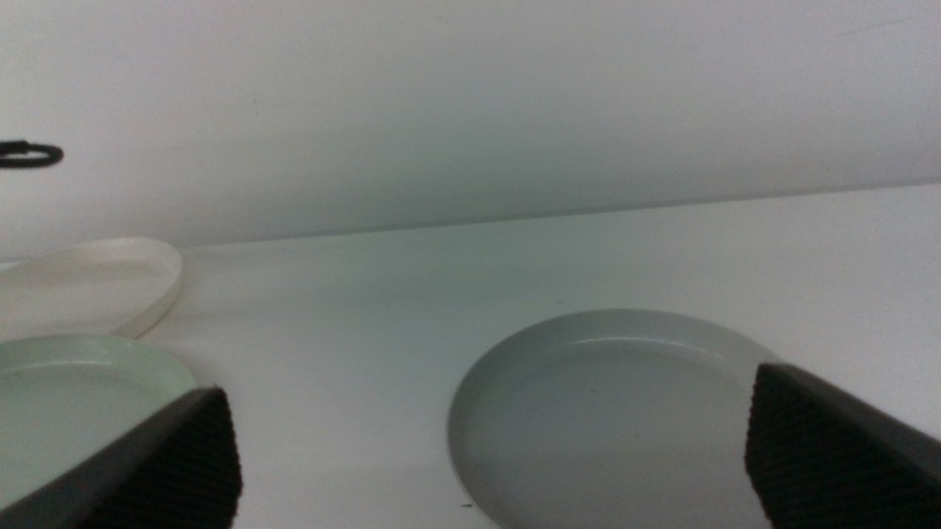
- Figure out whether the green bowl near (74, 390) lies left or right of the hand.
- left
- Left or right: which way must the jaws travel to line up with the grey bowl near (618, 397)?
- right
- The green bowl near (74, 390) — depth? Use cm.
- approximately 42.6 cm
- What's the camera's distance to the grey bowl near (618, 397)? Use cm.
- approximately 37.8 cm
